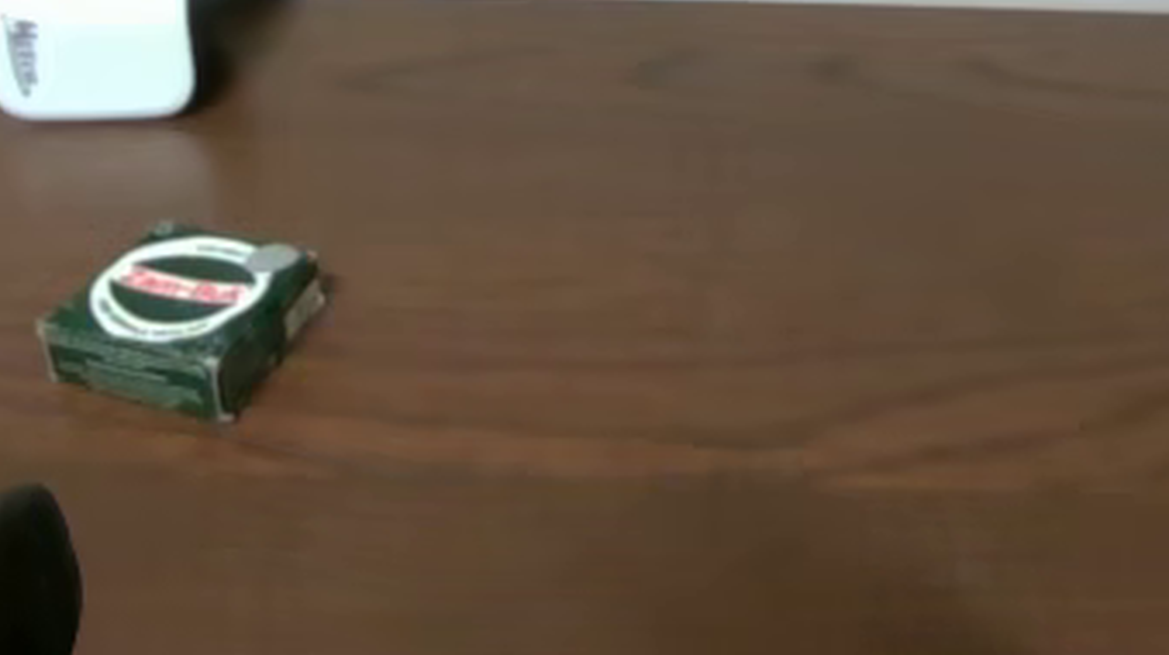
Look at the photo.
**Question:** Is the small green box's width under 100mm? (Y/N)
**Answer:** Y

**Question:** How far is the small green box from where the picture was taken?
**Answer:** Depth: 328mm.

